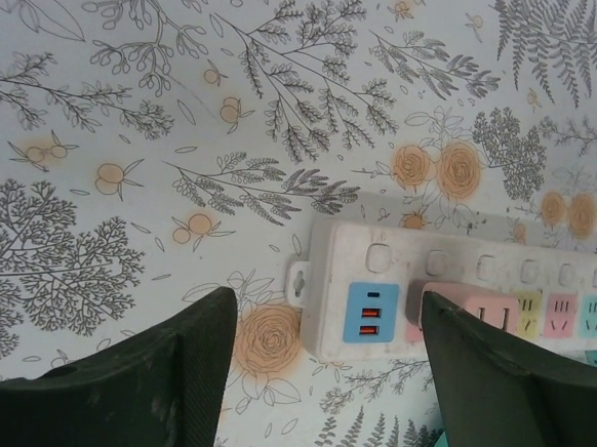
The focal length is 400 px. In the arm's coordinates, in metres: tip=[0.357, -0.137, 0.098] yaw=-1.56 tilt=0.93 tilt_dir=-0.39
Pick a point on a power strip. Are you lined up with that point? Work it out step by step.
Power strip: at (350, 289)
Spot straight below the gripper: (258, 274)
Offset right in the picture: about 0.042 m
Offset up in the picture: about -0.007 m
Picture right, in the arm's axes = (cos(yaw), sin(yaw)) = (cos(-1.56), sin(-1.56)) = (0.011, -1.000)
Picture up, in the arm's axes = (-sin(yaw), cos(yaw)) = (1.000, 0.011)
Move = offset right * picture right + offset up * picture up = 0.042 * (0.011, -1.000) + (-0.007) * (1.000, 0.011) = (-0.007, -0.042) m
New position = tip + move = (0.357, -0.137) + (-0.007, -0.042) = (0.350, -0.179) m
Distance to move = sqrt((-0.007)^2 + (-0.042)^2) = 0.043 m
Lined up (within 0.02 m)? 0.043 >= 0.02, so no
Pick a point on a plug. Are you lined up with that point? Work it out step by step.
Plug: at (495, 308)
Spot straight below the gripper: (258, 274)
Offset right in the picture: about 0.101 m
Offset up in the picture: about -0.015 m
Picture right, in the arm's axes = (cos(yaw), sin(yaw)) = (cos(-1.56), sin(-1.56)) = (0.011, -1.000)
Picture up, in the arm's axes = (-sin(yaw), cos(yaw)) = (1.000, 0.011)
Move = offset right * picture right + offset up * picture up = 0.101 * (0.011, -1.000) + (-0.015) * (1.000, 0.011) = (-0.014, -0.101) m
New position = tip + move = (0.357, -0.137) + (-0.014, -0.101) = (0.343, -0.238) m
Distance to move = sqrt((-0.014)^2 + (-0.101)^2) = 0.102 m
Lined up (within 0.02 m)? 0.102 >= 0.02, so no
